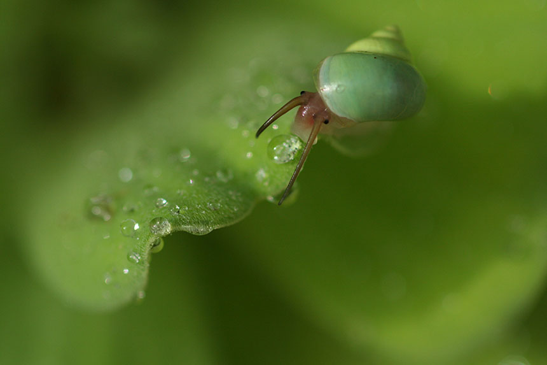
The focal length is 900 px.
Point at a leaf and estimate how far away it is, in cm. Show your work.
Location: (157, 181)
Edges: (39, 272), (300, 60)
Size in the image = sqrt((300 - 39)^2 + (272 - 60)^2) = 336 px
Physical size ≈ 3.3 cm
Distance = focal length * physical size / size in the image = 900 * 3.3 / 336 = 8.8 cm
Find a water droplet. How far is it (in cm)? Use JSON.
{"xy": [283, 148], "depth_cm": 7.8}
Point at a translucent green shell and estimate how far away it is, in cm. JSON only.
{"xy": [371, 79], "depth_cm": 7.4}
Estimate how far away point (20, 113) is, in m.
0.10
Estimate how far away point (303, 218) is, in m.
0.10
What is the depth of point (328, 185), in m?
0.10
